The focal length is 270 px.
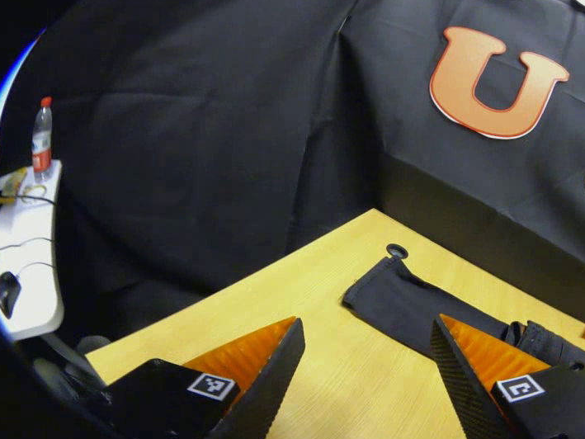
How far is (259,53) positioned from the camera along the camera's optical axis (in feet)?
1.606

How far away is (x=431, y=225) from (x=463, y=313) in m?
0.300

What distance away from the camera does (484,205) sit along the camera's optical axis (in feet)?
1.565

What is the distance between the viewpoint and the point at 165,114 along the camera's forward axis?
490mm

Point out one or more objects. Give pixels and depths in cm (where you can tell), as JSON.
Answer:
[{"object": "bottle", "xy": [41, 134]}, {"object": "cuffs", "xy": [381, 291], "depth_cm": 41.7}, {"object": "side desk", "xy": [27, 262]}]

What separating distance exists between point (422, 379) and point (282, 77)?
0.726 m

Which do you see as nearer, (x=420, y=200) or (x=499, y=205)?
(x=499, y=205)

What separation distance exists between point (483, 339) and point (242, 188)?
658 millimetres

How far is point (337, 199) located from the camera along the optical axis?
30.21 inches

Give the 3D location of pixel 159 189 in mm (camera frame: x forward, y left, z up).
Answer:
(578, 328, 78)

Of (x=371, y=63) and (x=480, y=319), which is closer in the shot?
(x=480, y=319)

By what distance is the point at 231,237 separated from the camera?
0.754 meters

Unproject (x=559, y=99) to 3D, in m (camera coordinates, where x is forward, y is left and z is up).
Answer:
(0.282, -0.535, 0.311)

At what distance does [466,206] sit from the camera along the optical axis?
512 mm

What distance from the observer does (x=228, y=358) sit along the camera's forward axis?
0.345 ft

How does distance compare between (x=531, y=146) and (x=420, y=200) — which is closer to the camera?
(x=531, y=146)

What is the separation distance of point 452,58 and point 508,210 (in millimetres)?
440

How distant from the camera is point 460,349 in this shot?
87 mm
